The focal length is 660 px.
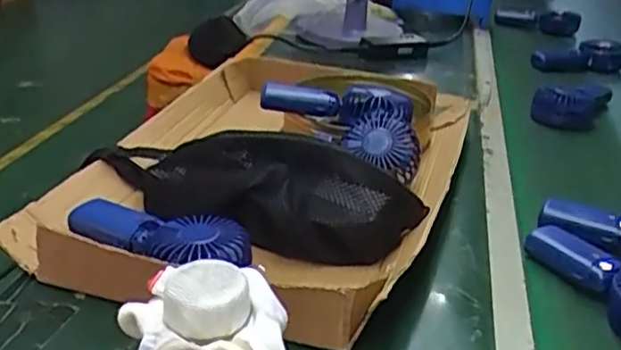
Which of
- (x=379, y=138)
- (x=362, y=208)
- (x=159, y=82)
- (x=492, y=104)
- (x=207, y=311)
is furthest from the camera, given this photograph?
(x=159, y=82)

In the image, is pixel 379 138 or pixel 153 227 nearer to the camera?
pixel 153 227

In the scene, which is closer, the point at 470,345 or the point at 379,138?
the point at 470,345

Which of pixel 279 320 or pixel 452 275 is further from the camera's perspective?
pixel 452 275

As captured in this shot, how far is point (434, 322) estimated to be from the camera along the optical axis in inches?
21.36

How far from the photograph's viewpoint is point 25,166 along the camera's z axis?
1931 millimetres

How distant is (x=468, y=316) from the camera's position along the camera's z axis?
1.788 feet

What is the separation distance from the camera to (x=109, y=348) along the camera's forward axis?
1.623 ft

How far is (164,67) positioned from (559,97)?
0.874 meters

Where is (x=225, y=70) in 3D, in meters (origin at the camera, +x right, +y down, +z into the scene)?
(-0.112, -0.137, 0.872)

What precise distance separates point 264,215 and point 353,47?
547 millimetres

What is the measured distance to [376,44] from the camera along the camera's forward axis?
42.36 inches

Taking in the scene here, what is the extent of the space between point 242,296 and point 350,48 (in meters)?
0.780

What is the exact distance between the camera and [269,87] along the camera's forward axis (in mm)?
734

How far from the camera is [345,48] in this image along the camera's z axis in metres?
1.065

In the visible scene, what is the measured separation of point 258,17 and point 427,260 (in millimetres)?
810

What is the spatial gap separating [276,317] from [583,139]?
0.737 metres

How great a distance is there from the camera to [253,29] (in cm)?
125.4

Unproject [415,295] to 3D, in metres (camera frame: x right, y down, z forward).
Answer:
(0.091, 0.105, 0.576)

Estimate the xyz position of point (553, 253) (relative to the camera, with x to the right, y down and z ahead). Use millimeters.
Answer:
(230, 74, 624)

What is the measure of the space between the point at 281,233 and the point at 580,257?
276mm

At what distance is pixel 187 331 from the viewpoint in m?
0.320

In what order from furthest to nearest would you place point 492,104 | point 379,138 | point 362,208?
point 492,104 > point 379,138 > point 362,208
